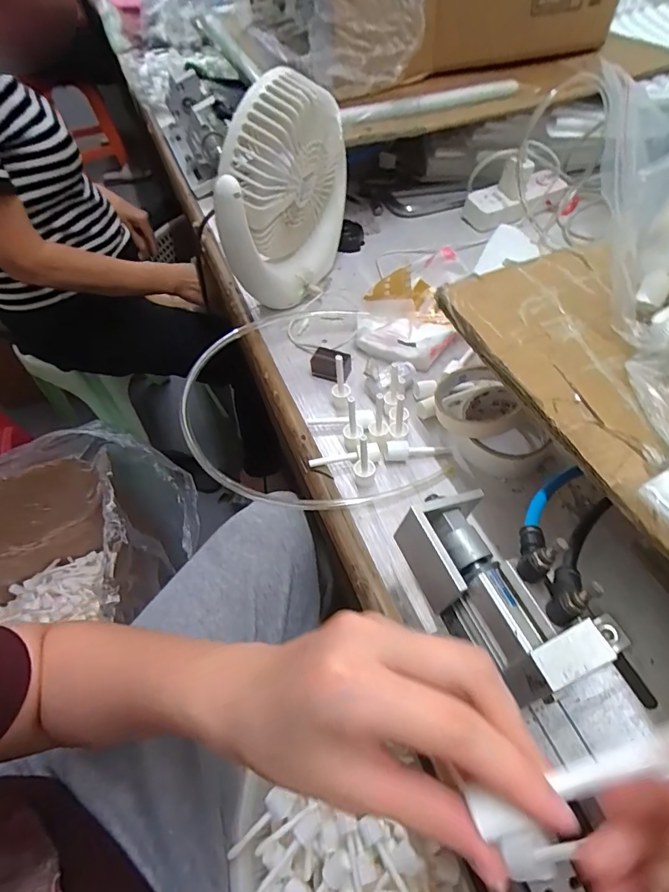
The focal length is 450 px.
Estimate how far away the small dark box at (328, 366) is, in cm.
47.7
